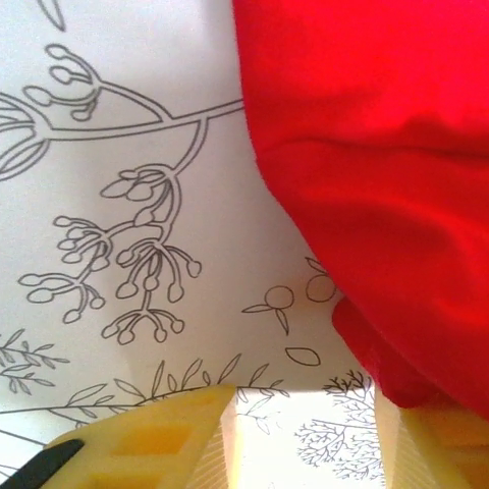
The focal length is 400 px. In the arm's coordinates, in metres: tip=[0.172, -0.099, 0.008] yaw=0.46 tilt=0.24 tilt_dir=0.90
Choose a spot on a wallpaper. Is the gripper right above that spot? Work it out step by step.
Wallpaper: pixel (145, 275)
Spot straight below the gripper: (310, 385)
Offset right in the picture ≈ -0.033 m
Offset up in the picture ≈ 0.033 m
Picture right, in the arm's axes = (cos(yaw), sin(yaw)) = (cos(0.46), sin(0.46)) = (0.896, 0.444)
Picture up, in the arm's axes = (-sin(yaw), cos(yaw)) = (-0.444, 0.896)
Move = offset right × picture right + offset up × picture up = -0.033 × (0.896, 0.444) + 0.033 × (-0.444, 0.896) = (-0.044, 0.015) m
Target = tip + move = (0.172, -0.099) + (-0.044, 0.015) = (0.128, -0.084) m
Distance to move = √((-0.044)² + 0.015²) = 0.046 m
Lined up (within 0.02 m)? 0.046 ≥ 0.02, so no
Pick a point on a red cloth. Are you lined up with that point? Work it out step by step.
Red cloth: pixel (439, 142)
Spot straight below the gripper: (310, 385)
Offset right in the picture ≈ 0.022 m
Offset up in the picture ≈ 0.057 m
Picture right, in the arm's axes = (cos(yaw), sin(yaw)) = (cos(0.46), sin(0.46)) = (0.896, 0.444)
Picture up, in the arm's axes = (-sin(yaw), cos(yaw)) = (-0.444, 0.896)
Move = offset right × picture right + offset up × picture up = 0.022 × (0.896, 0.444) + 0.057 × (-0.444, 0.896) = (-0.006, 0.061) m
Target = tip + move = (0.172, -0.099) + (-0.006, 0.061) = (0.166, -0.038) m
Distance to move = √((-0.006)² + 0.061²) = 0.061 m
Lined up (within 0.02 m)? 0.061 ≥ 0.02, so no
